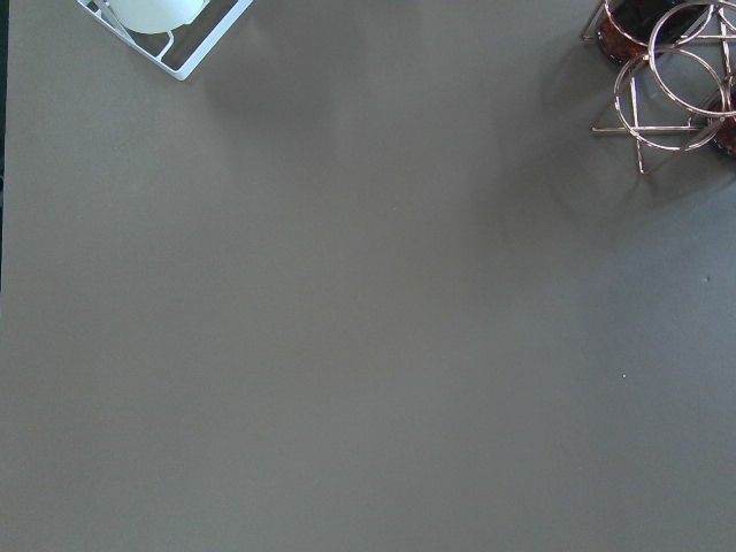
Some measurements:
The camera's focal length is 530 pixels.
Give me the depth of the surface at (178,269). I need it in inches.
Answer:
18.1 inches.
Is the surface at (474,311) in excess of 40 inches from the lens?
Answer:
No.
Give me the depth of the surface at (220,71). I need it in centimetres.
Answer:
49.0 centimetres.
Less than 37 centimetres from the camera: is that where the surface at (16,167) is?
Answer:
No.
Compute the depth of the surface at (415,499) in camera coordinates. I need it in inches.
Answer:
16.6 inches.
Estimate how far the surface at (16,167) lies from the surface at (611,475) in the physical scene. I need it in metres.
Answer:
0.572 metres.
